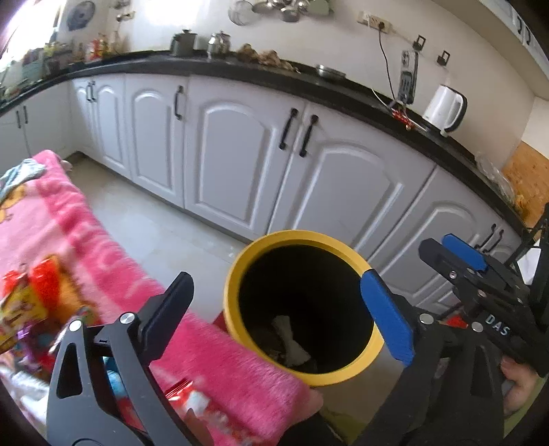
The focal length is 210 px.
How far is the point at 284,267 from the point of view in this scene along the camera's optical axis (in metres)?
0.417

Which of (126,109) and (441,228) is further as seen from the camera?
(126,109)

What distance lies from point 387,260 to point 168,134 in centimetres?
95.8

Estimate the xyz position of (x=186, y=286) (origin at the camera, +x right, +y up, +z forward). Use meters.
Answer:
(-0.046, -0.036, 0.099)

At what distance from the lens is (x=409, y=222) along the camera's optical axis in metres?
0.575

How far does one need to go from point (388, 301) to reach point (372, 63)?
3.539ft

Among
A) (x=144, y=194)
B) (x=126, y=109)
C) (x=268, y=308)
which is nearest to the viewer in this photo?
(x=268, y=308)

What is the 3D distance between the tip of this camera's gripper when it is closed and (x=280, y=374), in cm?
12.8

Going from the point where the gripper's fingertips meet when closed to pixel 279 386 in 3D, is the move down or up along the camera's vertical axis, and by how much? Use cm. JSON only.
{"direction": "down", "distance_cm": 12.9}

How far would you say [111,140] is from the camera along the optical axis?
0.838 metres

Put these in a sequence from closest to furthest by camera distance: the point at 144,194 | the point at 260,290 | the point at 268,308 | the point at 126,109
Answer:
the point at 260,290
the point at 268,308
the point at 126,109
the point at 144,194

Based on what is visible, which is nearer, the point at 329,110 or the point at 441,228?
the point at 329,110

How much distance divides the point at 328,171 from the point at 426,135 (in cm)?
31.3

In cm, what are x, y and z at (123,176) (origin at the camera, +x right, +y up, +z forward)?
(-96.0, 26.3, 107.1)

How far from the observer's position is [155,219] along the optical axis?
955mm

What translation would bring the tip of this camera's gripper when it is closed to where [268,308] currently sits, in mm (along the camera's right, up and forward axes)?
(-14, -178, 335)

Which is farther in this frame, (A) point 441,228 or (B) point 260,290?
(A) point 441,228

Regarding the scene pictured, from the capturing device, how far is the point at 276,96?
501mm

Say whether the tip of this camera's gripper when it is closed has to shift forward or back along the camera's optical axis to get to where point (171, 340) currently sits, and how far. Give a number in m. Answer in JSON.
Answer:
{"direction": "forward", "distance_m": 0.033}

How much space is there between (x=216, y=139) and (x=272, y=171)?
21.5 cm

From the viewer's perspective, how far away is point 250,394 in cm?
14.5

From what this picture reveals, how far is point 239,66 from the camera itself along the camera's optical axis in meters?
0.459

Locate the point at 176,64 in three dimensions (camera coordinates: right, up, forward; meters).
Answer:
(-0.316, 0.497, 0.495)

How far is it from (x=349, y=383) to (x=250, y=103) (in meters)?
1.031

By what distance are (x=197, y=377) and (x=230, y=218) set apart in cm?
72.4

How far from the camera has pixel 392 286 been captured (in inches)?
29.97

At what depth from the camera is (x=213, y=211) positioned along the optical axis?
0.858 metres
